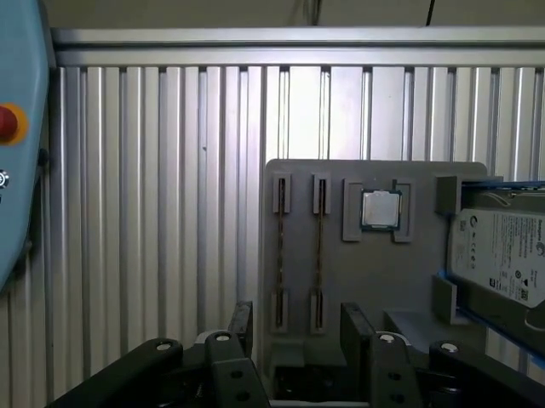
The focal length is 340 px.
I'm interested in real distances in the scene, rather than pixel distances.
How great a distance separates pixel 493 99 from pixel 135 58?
13.59 inches

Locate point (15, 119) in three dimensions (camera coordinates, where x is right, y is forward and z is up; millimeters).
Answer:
(-223, 289, 77)

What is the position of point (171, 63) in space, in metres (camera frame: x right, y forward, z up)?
(-0.098, 0.325, 0.140)

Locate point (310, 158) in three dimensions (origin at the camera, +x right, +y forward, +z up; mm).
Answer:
(36, 320, 47)

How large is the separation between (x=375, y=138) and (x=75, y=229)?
310 mm

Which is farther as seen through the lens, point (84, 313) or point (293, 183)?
point (84, 313)

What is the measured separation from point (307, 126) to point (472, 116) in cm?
15.4

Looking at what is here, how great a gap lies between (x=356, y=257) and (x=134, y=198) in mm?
224

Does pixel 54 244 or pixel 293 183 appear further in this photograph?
pixel 54 244

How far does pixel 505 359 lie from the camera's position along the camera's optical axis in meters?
0.324

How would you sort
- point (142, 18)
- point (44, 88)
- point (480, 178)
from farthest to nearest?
point (142, 18)
point (44, 88)
point (480, 178)

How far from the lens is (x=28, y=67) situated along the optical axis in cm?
29.1

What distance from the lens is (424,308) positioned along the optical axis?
317mm

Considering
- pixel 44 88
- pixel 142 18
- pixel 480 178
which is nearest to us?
pixel 480 178

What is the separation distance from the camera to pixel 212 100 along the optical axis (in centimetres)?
32.5

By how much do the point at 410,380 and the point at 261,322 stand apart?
25.6 cm

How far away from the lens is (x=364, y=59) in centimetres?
31.6

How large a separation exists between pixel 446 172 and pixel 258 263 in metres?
0.197

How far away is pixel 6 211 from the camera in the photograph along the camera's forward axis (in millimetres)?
299

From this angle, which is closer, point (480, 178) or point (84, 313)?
point (480, 178)

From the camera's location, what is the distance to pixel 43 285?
341 millimetres

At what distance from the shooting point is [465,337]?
319 millimetres

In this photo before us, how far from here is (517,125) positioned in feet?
1.024
